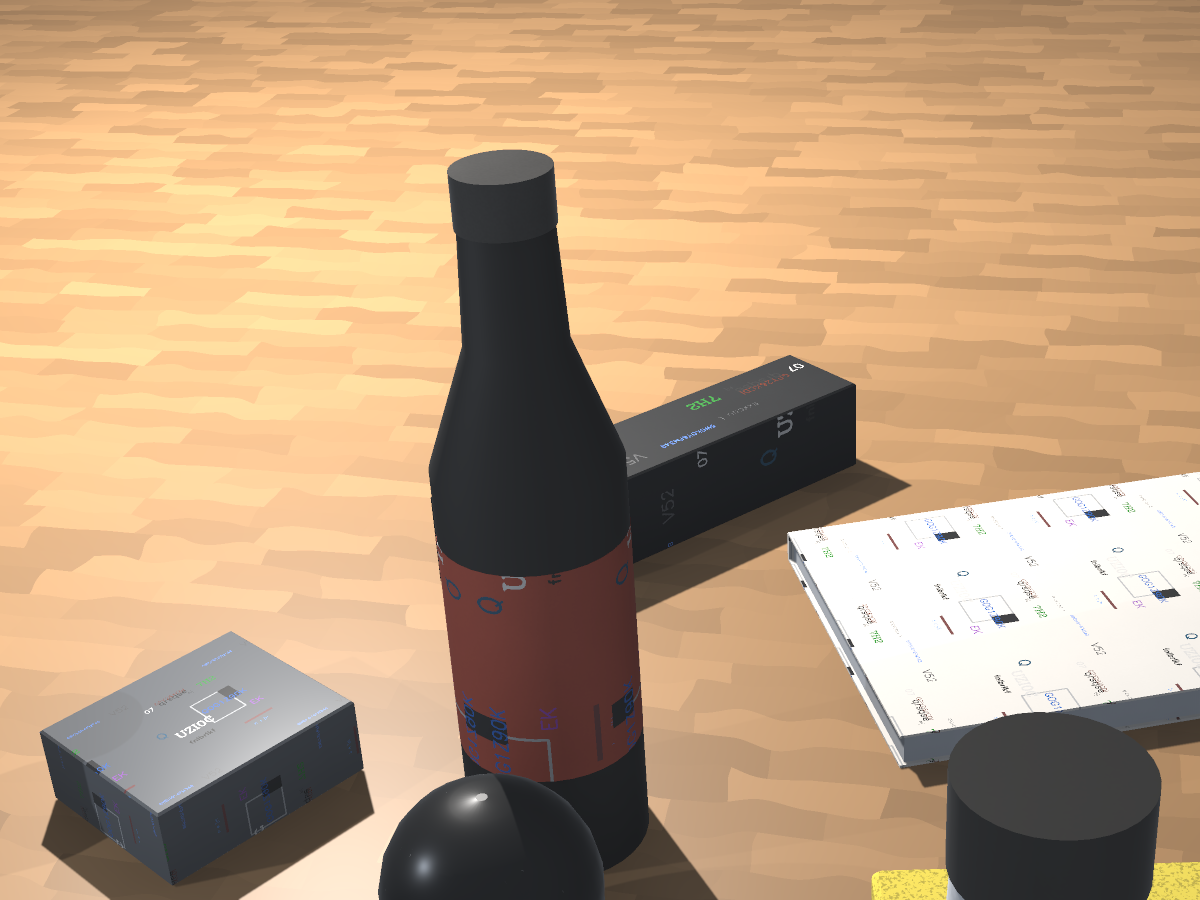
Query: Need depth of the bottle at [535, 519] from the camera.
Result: Approx. 0.542m
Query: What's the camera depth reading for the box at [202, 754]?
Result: Approx. 0.627m
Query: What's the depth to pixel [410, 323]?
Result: Approx. 1.015m
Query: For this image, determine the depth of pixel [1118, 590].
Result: Approx. 0.711m
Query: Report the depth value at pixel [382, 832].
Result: Approx. 0.632m
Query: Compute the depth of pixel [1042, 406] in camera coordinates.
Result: Approx. 0.881m
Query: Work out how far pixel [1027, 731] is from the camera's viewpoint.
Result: Approx. 0.279m
